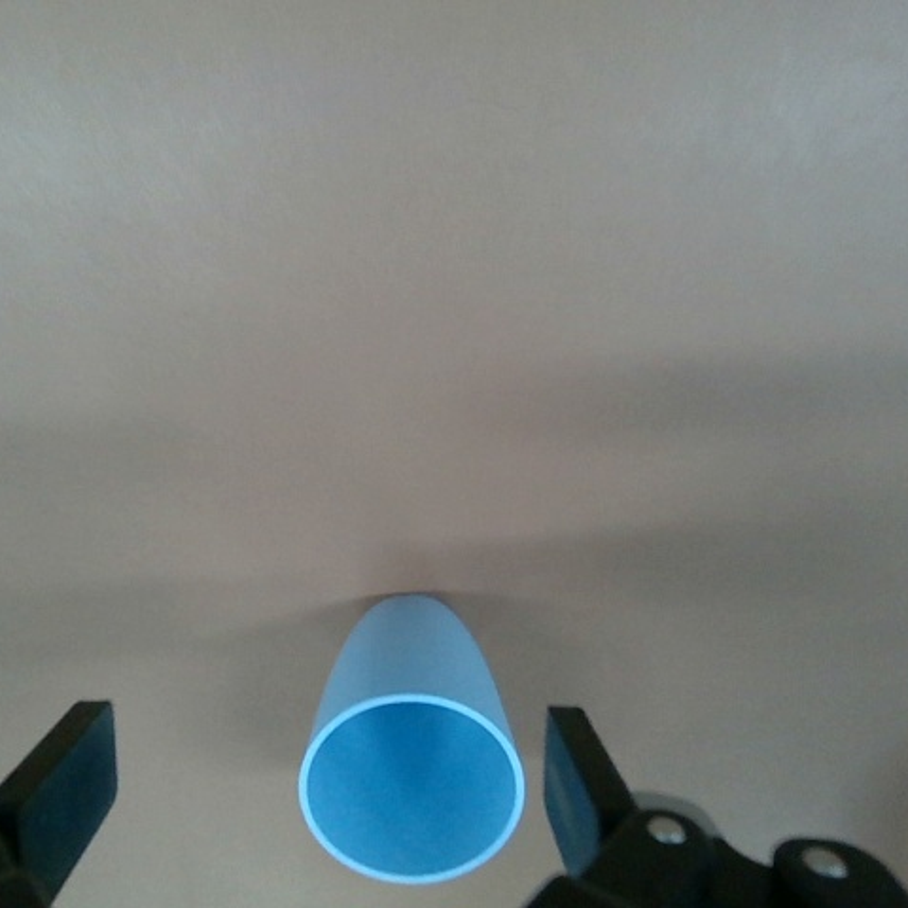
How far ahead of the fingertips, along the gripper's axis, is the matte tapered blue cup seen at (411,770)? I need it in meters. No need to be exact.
0.13 m
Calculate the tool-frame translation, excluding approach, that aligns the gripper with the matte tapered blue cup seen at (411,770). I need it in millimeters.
Right: 23 mm; down: 89 mm
